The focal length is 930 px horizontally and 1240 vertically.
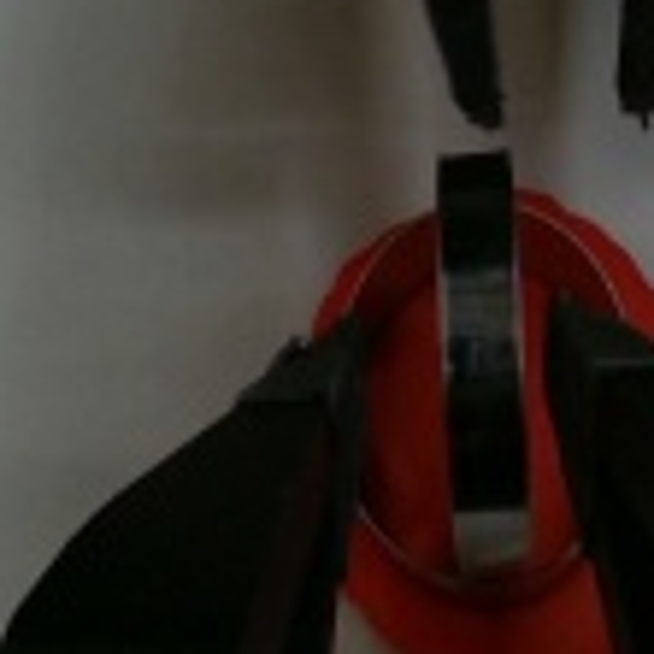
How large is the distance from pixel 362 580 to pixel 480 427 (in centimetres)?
6.8

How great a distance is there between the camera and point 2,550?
0.219 m

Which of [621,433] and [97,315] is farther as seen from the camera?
[97,315]

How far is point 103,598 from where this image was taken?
8.0 centimetres

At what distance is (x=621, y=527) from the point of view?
0.117 meters

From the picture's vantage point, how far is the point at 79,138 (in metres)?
0.241

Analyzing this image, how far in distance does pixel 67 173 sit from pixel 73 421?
4.9 centimetres

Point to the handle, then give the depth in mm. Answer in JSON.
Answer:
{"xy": [486, 285], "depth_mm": 119}

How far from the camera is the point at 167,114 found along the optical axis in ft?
0.784

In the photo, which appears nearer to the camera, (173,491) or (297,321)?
(173,491)

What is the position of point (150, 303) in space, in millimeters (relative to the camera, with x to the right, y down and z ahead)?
(-42, -5, 227)

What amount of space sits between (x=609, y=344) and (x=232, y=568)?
6.0 cm

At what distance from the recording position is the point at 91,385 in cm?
22.5

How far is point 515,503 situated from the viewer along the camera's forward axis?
0.404ft

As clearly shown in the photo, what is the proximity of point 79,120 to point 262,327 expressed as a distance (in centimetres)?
6.7

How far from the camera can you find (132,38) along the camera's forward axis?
24.6cm

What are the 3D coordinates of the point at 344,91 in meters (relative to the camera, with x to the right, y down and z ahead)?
(0.005, -0.045, 0.232)
